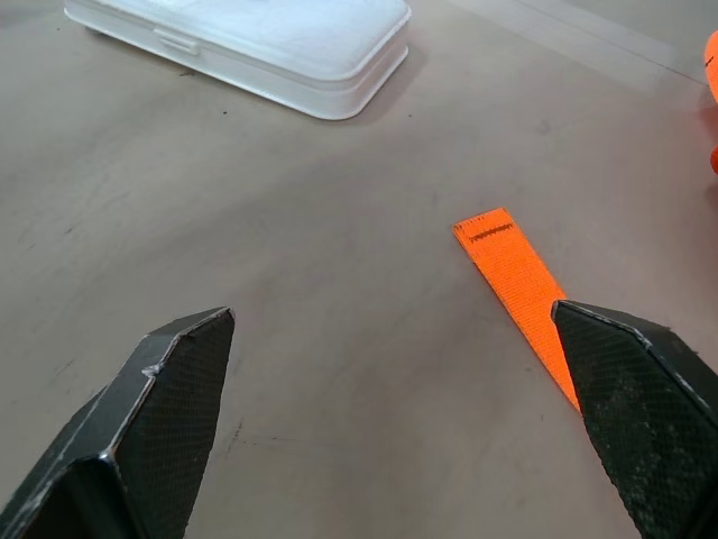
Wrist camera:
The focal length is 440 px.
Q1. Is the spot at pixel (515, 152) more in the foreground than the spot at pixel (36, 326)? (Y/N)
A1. N

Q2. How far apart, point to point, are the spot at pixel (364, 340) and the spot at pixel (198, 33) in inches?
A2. 6.4 inches or so.

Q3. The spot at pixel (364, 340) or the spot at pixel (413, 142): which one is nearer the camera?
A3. The spot at pixel (364, 340), it seems.

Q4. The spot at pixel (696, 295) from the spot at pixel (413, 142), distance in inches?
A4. They're about 4.7 inches apart.

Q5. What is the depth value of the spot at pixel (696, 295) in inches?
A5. 6.0 inches or so.

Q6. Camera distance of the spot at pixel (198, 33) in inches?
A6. The spot at pixel (198, 33) sits about 7.9 inches away.

